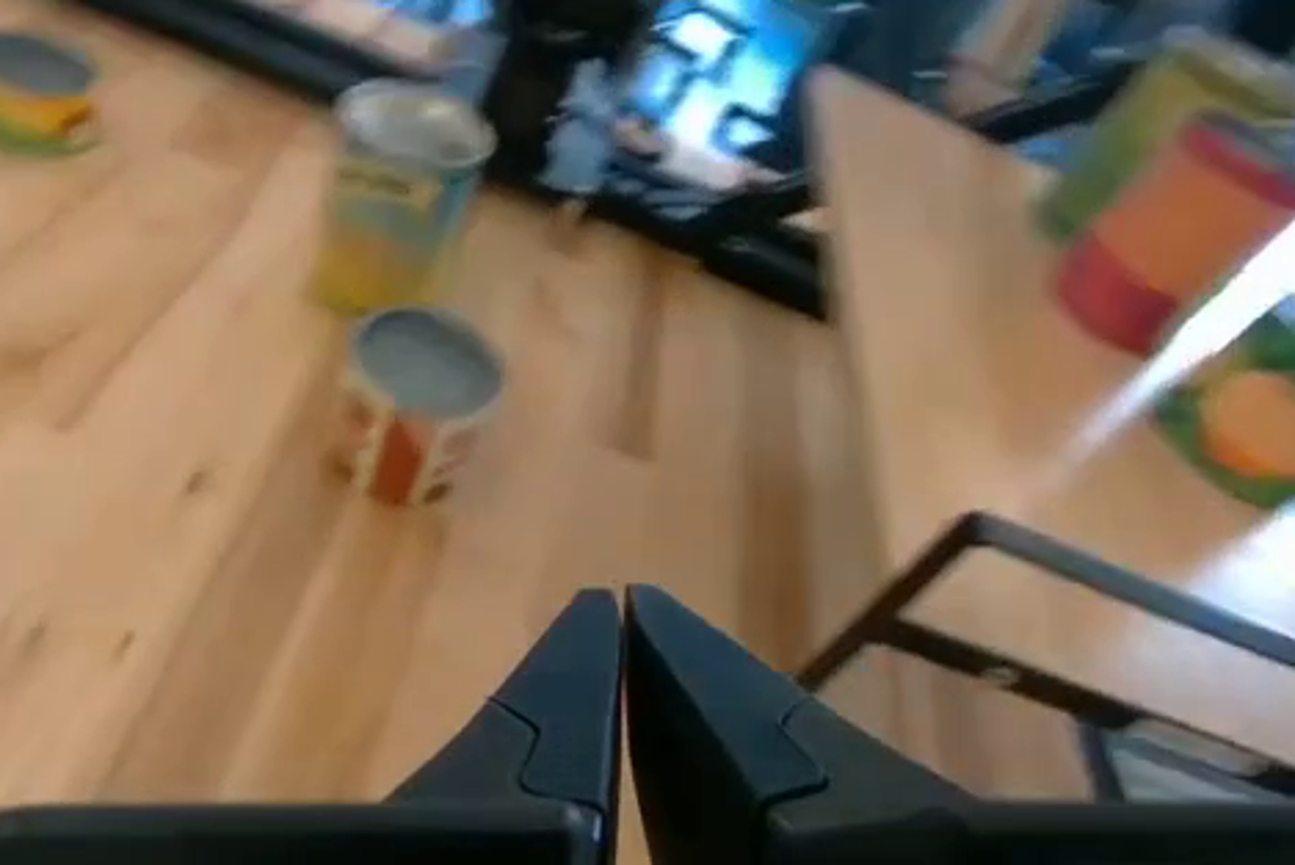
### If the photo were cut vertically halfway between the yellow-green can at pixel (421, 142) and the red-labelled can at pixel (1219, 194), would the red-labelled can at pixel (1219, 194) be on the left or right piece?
right

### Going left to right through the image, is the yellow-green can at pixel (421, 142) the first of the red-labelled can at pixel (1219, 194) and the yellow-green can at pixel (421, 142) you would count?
yes

